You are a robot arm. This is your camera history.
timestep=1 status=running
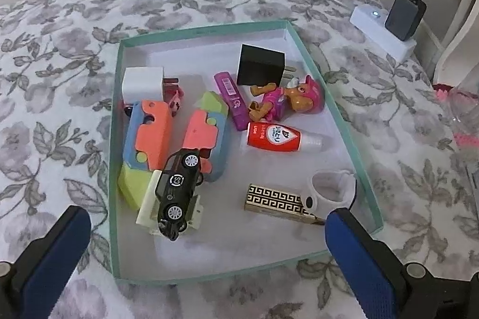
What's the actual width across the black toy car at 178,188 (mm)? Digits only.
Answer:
32
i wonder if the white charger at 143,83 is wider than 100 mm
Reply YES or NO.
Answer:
NO
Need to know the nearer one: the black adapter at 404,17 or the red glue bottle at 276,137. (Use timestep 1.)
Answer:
red glue bottle
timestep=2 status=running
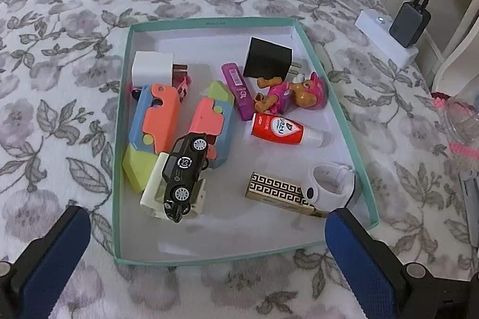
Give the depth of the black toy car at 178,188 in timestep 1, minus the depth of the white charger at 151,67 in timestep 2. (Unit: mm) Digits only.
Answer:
-81
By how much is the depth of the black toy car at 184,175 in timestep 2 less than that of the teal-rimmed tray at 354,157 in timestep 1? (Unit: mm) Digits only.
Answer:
41
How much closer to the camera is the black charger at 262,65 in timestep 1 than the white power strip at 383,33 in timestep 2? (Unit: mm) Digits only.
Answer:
76
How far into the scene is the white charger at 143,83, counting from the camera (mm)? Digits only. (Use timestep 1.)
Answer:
286
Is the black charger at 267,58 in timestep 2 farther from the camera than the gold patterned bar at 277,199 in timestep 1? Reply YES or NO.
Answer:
YES
